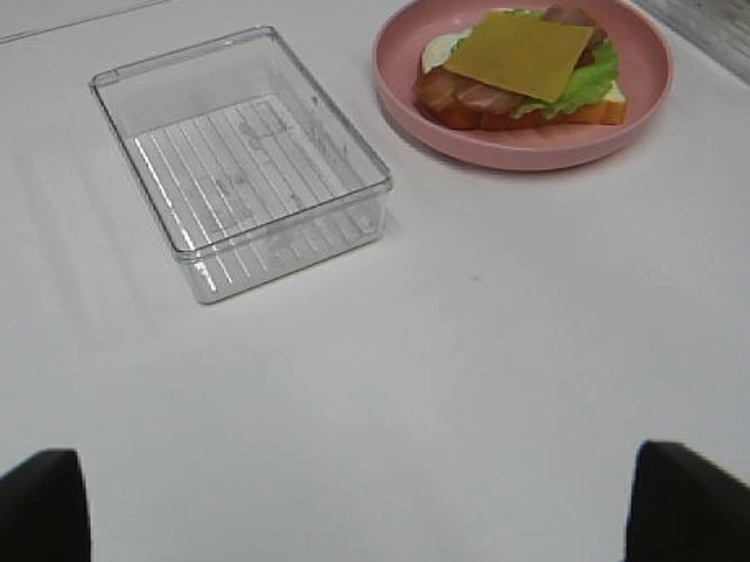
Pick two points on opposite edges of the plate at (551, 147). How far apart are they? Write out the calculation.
Physical span ~ 20.3 cm
Edges: (375, 74), (671, 74)
Span in the image = 671 - 375 = 296 px
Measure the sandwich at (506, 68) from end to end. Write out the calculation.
Physical span ~ 13.6 cm
Edges: (420, 73), (619, 63)
Span in the image = sqrt((619 - 420)**2 + (73 - 63)**2) = 199 px
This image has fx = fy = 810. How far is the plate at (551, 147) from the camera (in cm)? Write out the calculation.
Distance = focal length * physical span / span in the image = 810 * 20.3 / 296 = 55.6 cm
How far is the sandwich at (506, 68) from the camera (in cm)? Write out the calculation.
Distance = focal length * physical span / span in the image = 810 * 13.6 / 199 = 55.4 cm
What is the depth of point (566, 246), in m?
0.49
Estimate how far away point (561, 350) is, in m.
0.44
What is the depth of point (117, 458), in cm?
40.8
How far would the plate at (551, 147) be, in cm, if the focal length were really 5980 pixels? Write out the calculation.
Distance = focal length * physical span / span in the image = 5980 * 20.3 / 296 = 410.1 cm
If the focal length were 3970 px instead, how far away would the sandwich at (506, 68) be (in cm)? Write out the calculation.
Distance = focal length * physical span / span in the image = 3970 * 13.6 / 199 = 271.3 cm
